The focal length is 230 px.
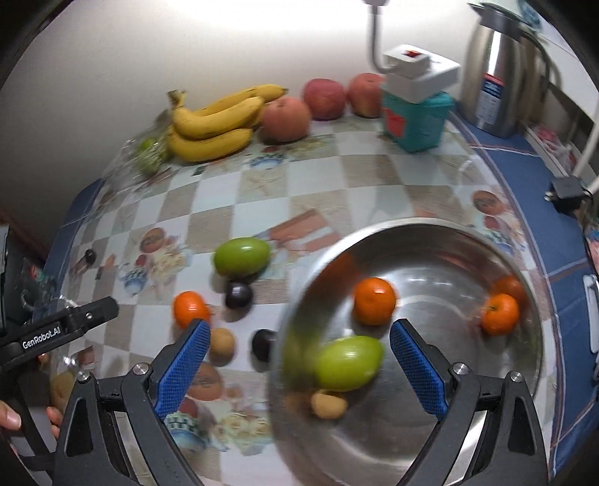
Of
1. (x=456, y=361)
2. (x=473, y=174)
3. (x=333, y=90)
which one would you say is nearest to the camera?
(x=456, y=361)

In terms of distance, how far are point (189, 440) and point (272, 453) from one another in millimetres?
85

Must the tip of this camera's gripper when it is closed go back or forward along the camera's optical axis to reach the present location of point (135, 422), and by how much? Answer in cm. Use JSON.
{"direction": "back", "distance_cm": 8.9}

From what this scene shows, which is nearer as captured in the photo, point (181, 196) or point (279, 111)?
point (279, 111)

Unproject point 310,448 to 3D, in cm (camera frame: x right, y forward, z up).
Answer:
(0.8, 11.9, -13.4)

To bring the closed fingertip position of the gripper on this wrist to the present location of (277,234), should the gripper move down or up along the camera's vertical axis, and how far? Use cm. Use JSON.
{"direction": "up", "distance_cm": 6.0}

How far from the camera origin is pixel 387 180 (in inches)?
9.56

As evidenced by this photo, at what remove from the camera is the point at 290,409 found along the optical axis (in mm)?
135

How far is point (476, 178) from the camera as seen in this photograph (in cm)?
22.4

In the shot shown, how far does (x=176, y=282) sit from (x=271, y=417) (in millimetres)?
176

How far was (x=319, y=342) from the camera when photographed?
17.7 centimetres

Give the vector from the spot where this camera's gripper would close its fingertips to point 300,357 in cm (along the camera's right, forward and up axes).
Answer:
(0.0, 3.4, -4.0)

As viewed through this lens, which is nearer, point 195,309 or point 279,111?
point 195,309

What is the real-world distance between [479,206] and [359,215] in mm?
155

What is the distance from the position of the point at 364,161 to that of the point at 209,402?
0.318m

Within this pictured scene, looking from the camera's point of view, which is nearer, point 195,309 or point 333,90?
point 195,309

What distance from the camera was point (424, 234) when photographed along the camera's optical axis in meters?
0.180

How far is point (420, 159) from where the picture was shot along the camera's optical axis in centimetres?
25.3

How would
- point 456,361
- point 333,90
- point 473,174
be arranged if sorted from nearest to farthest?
point 456,361
point 473,174
point 333,90

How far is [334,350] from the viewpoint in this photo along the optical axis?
14.8cm

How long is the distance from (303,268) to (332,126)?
0.243m

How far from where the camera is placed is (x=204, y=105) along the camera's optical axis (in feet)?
1.184

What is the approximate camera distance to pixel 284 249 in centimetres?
22.8

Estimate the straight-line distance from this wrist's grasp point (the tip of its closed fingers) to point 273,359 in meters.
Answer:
0.046

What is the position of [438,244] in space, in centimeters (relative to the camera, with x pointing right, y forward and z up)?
(12.7, 18.1, 1.2)

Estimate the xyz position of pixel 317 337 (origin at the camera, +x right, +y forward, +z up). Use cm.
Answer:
(1.5, 17.8, -6.5)

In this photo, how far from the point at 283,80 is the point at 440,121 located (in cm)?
28.1
